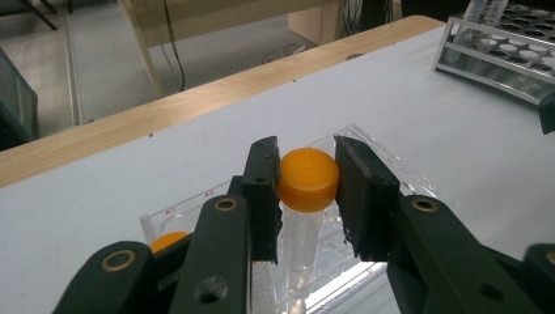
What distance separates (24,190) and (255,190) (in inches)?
12.18

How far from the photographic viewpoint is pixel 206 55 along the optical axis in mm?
2058

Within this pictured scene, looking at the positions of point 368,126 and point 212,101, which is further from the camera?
point 212,101

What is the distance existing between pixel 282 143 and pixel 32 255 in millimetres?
235

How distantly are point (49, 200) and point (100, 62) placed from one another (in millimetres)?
2212

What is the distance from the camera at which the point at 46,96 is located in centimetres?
172.2

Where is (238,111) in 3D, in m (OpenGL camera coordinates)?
(-0.047, 0.056, -0.350)

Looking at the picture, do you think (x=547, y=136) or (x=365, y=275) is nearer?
(x=365, y=275)

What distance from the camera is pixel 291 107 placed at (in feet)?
1.152

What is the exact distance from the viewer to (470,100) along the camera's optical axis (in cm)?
34.7

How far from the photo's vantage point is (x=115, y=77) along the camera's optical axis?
186.7 centimetres

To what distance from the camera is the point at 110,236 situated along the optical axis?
0.766 feet

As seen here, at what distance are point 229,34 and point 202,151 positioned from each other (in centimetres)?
226.7

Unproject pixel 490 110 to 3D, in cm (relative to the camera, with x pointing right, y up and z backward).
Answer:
(25.1, 5.5, -33.1)

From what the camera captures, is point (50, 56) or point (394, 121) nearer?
point (394, 121)

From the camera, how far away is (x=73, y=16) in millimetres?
2822

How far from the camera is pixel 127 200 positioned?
258 millimetres
